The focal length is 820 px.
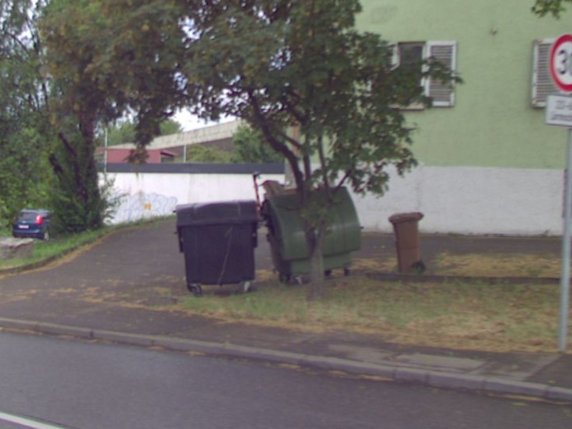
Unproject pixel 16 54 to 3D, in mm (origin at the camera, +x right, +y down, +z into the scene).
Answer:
(-6910, -4048, 20428)

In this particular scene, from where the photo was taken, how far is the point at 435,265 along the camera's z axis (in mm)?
14321

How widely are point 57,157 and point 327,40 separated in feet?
32.7

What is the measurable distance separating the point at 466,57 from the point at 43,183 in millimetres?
9629

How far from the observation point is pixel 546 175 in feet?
59.1

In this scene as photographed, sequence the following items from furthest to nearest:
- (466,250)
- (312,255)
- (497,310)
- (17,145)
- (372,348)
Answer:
(17,145) > (466,250) > (312,255) > (497,310) > (372,348)

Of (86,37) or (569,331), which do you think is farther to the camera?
(86,37)

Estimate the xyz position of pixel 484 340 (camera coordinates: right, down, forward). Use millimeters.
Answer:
(2148, 1360, 9791)

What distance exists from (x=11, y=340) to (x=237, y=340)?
297cm

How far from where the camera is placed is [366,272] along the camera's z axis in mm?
14103

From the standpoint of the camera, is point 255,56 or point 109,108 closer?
point 255,56

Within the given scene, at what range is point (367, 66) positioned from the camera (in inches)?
431

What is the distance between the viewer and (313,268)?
40.5ft

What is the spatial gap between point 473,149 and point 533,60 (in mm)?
2047

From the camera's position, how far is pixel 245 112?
1423 cm

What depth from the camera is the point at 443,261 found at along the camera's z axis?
15.0 m

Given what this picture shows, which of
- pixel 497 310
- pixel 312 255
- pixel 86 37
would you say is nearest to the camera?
pixel 86 37

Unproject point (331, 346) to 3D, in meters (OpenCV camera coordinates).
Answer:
(0.46, 1.40, 9.27)

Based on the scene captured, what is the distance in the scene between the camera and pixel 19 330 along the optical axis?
1071 centimetres

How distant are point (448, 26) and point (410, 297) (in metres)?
8.05

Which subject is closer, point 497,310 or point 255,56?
point 255,56

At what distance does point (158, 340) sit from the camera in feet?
31.2

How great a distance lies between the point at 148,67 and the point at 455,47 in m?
9.68
